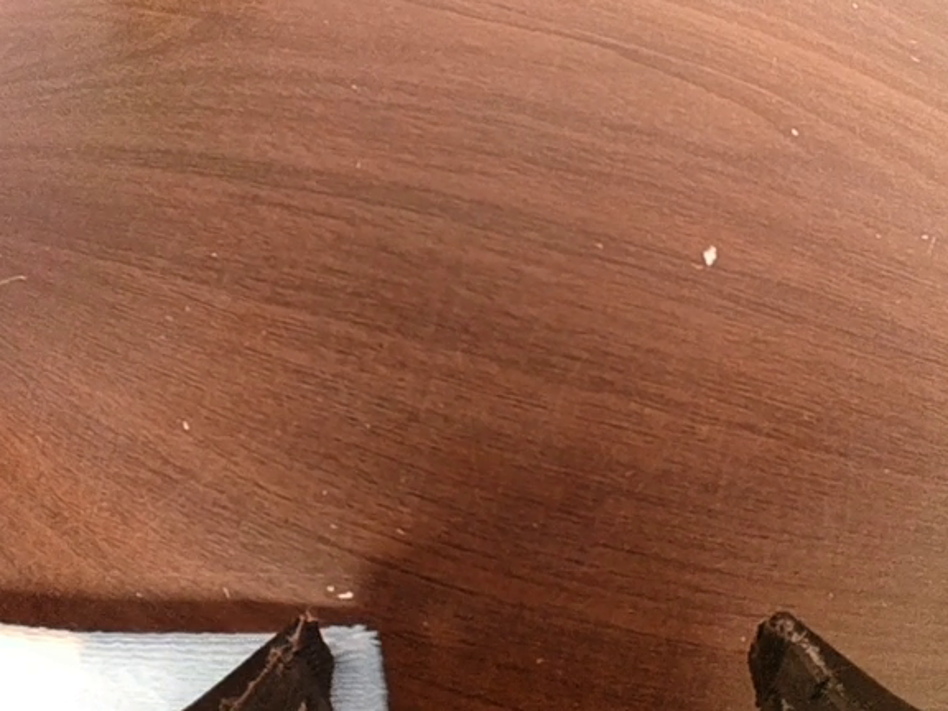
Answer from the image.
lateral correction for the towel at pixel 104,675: left
